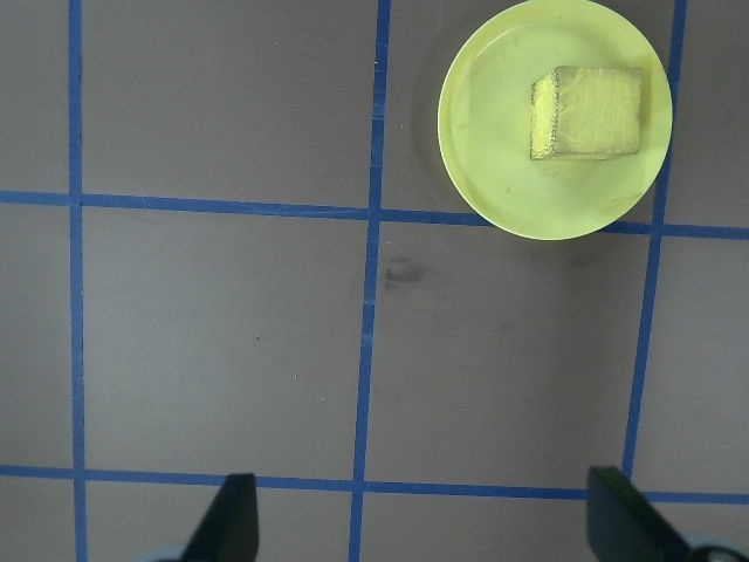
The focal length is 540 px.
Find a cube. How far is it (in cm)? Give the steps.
Position in the image: (583, 108)
Opposite edges: (531, 112), (639, 112)
Size in the image = 639 - 531 = 108 px
True size ≈ 7.8 cm
Depth = focal length × true size / size in the image = 540 × 7.8 / 108 = 39.0 cm
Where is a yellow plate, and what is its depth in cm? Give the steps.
Position in the image: (544, 199)
Opposite edges: (438, 120), (671, 120)
Size in the image = 671 - 438 = 233 px
True size ≈ 18.3 cm
Depth = focal length × true size / size in the image = 540 × 18.3 / 233 = 42.4 cm
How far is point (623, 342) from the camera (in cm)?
46.8
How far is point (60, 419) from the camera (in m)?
0.465
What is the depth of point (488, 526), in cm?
48.8
